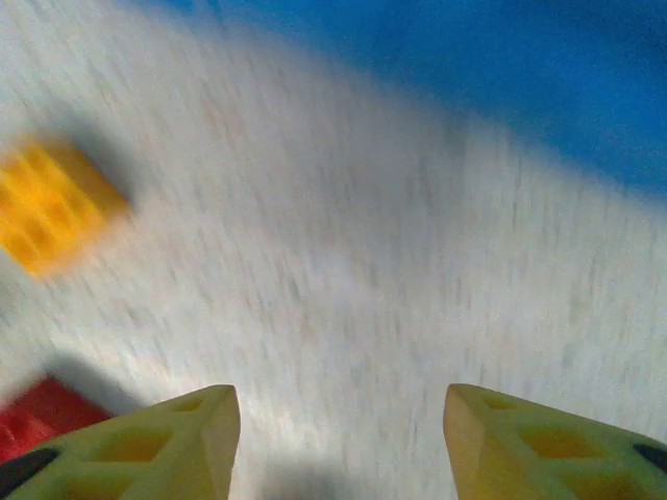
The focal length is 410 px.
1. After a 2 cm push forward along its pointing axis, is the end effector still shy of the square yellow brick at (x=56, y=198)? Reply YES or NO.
YES
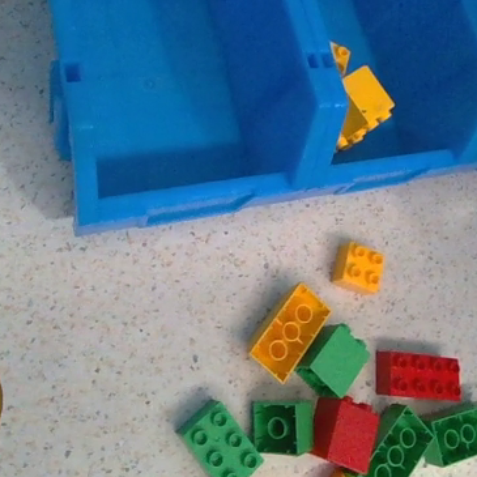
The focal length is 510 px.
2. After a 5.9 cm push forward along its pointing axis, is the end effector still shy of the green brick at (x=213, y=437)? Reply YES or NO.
YES
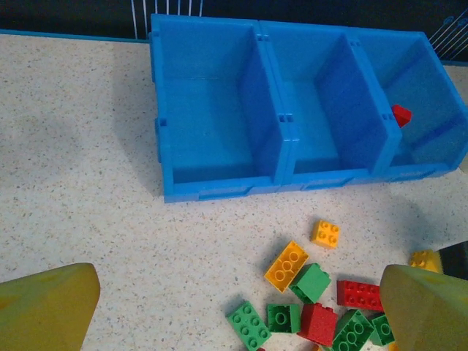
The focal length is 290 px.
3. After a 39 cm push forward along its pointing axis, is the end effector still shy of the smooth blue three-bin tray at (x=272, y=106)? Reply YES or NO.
NO
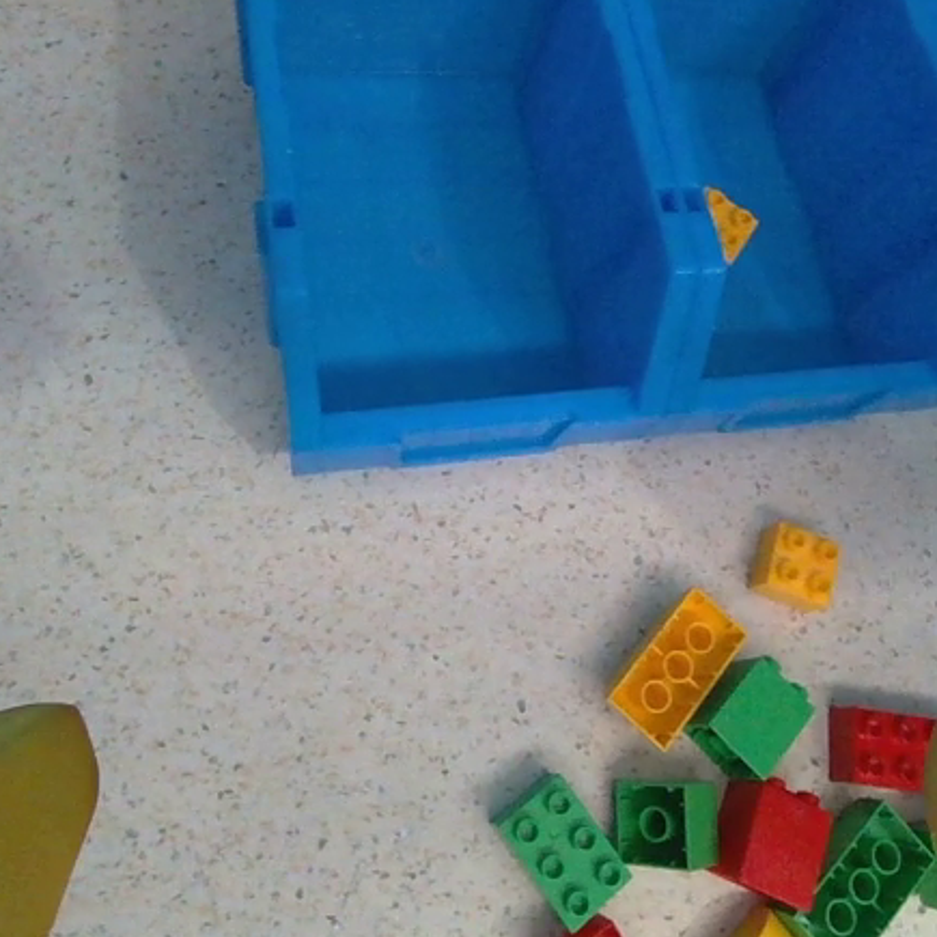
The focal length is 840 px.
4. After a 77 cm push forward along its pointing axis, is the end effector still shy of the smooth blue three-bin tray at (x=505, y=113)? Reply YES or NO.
NO
